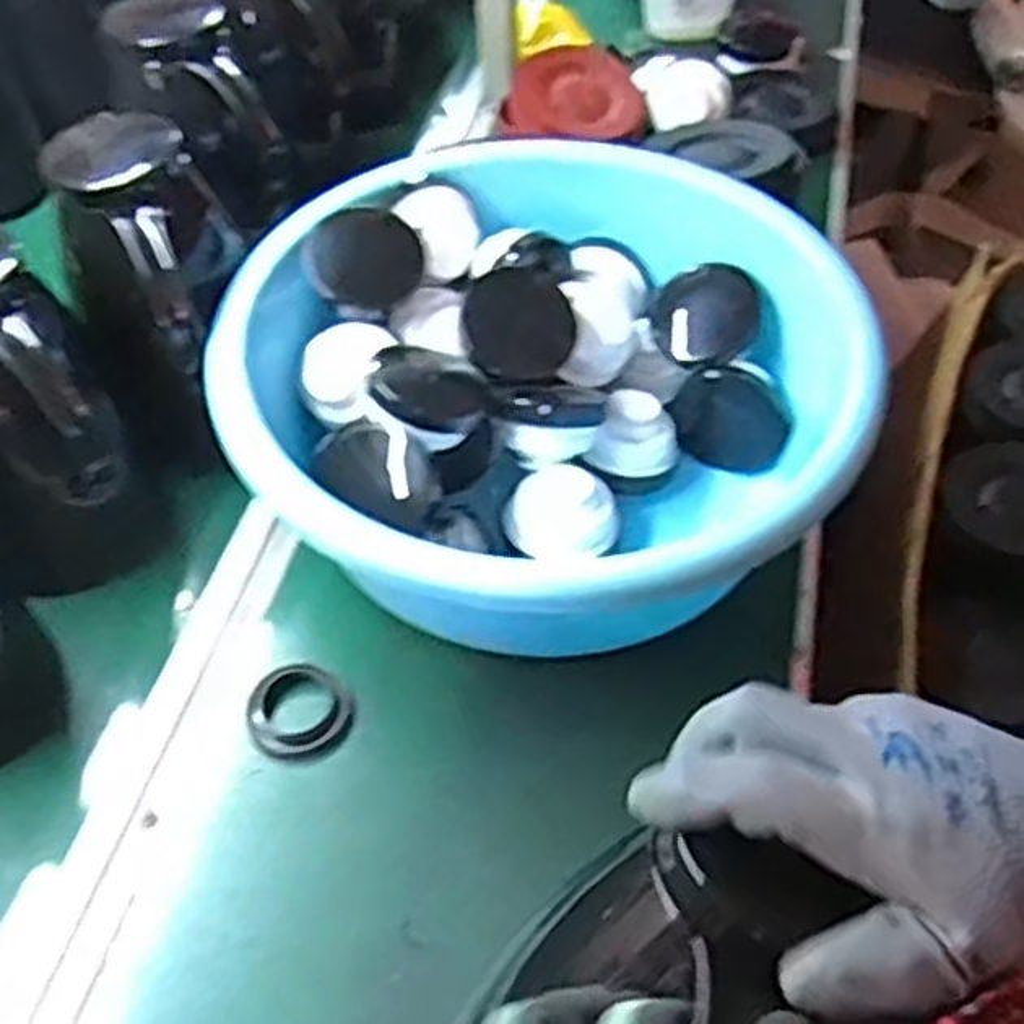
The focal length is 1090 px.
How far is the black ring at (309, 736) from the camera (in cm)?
62.2
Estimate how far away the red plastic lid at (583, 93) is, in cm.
97.2
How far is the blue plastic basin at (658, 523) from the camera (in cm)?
69.0
